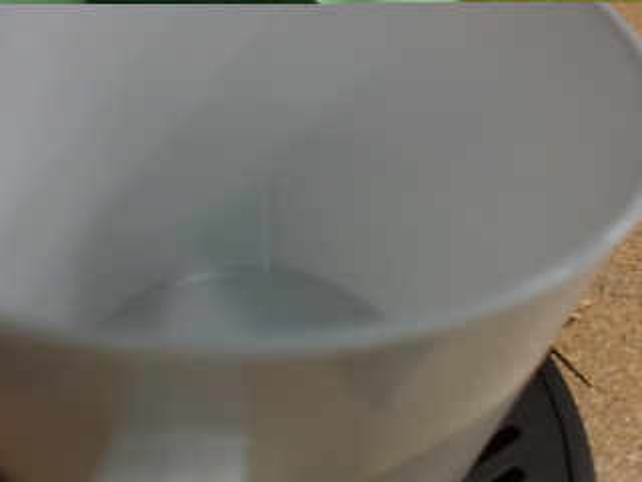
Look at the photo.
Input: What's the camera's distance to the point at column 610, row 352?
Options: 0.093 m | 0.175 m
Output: 0.175 m
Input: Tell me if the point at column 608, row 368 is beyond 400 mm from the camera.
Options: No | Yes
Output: No
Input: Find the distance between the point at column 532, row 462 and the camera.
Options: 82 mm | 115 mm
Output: 115 mm
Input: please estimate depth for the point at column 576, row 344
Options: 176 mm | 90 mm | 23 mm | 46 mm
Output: 176 mm
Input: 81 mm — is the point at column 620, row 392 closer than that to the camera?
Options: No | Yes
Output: No
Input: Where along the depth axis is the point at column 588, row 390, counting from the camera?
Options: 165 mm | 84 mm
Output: 165 mm
